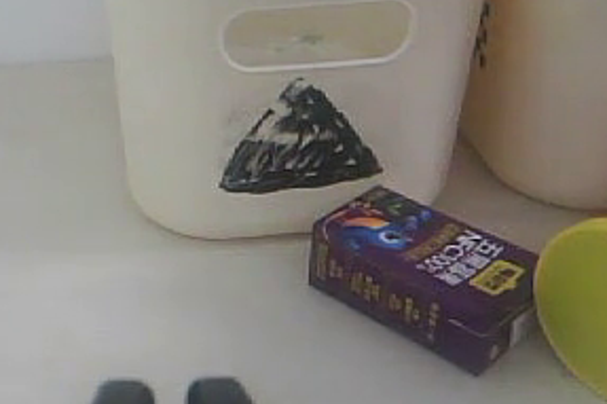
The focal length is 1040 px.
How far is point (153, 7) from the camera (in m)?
0.418
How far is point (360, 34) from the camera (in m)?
0.503
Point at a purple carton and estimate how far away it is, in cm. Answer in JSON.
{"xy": [438, 280], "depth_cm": 39.9}
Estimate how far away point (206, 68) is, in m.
0.427
